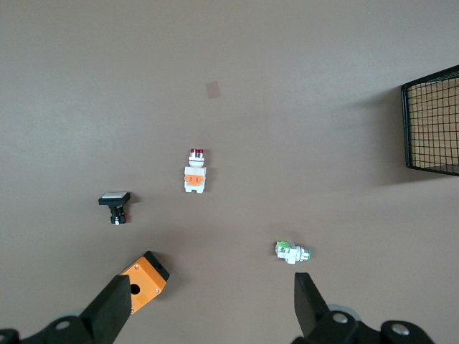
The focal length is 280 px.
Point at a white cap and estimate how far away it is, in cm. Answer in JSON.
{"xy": [115, 206], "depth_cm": 53.1}
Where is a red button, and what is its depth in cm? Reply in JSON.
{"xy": [195, 173], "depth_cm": 52.0}
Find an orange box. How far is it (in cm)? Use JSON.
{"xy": [144, 282], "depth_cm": 50.7}
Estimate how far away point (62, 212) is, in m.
0.566
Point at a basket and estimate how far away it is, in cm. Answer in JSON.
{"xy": [434, 122], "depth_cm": 51.2}
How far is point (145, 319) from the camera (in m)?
0.594
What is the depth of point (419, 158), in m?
0.525
